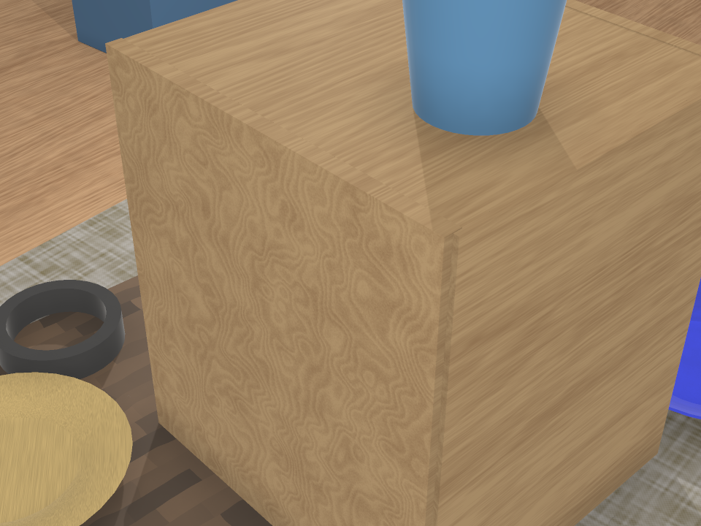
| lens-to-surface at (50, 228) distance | 2106 millimeters |
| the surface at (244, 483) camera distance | 704 millimeters |
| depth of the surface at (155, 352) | 726 millimeters |
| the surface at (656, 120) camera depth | 532 millimeters |
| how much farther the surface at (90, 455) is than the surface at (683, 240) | 121 millimeters |
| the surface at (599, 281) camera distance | 562 millimeters |
